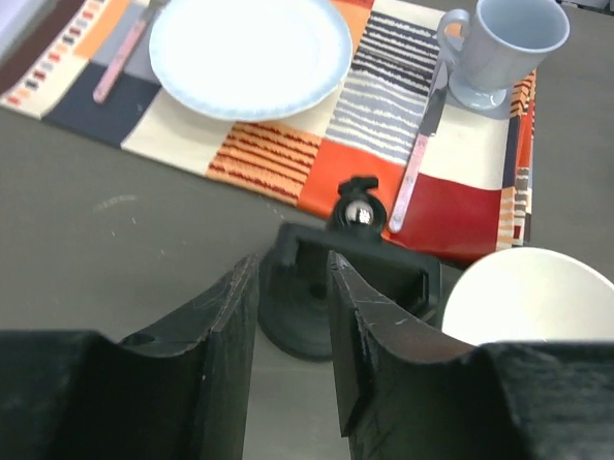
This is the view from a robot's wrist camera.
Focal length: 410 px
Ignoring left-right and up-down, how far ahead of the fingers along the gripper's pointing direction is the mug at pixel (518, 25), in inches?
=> That'd be 12.4 inches.
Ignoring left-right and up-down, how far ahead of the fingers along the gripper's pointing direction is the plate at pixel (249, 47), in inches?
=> That'd be 13.7 inches.
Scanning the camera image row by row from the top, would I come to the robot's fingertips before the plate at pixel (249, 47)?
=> No.
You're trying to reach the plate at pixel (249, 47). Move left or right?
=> Left, no doubt.
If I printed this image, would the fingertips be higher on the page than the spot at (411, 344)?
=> Yes.
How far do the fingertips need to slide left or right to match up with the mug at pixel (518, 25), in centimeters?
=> 22.3 centimeters right, roughly.
